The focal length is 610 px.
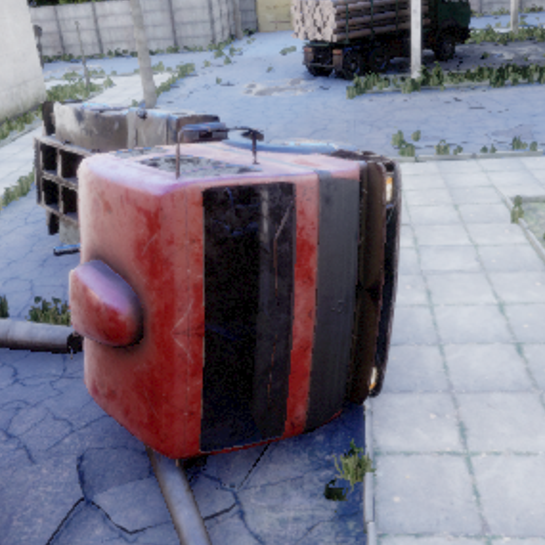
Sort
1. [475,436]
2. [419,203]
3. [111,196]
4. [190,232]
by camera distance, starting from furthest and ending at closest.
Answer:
[419,203] → [475,436] → [111,196] → [190,232]

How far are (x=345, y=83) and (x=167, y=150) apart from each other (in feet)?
67.8

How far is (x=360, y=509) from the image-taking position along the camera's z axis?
20.6 ft

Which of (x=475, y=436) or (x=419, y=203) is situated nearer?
(x=475, y=436)

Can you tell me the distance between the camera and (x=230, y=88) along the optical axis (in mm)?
26842

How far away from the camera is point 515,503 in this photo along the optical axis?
6.16 metres

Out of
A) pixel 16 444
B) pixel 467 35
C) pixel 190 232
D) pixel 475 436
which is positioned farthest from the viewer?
pixel 467 35

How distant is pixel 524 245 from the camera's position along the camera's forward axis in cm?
1080

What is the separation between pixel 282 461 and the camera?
22.7 feet

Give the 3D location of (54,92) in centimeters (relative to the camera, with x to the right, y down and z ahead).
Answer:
(-1056, -886, 2895)

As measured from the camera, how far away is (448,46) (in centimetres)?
2839

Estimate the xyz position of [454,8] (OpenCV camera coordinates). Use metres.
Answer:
(8.71, -12.69, 27.68)

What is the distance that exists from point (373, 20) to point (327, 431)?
22.3 meters

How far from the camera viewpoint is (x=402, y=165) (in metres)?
15.3

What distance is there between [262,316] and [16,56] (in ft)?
75.3

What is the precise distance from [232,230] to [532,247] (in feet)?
22.0

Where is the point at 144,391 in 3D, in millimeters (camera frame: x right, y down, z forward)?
(-1255, 1116, 6259)

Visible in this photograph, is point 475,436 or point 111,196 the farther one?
point 475,436

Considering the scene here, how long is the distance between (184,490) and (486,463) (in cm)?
309

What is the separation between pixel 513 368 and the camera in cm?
791

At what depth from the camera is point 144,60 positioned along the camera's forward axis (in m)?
23.9

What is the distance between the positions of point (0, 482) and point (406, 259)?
6953mm
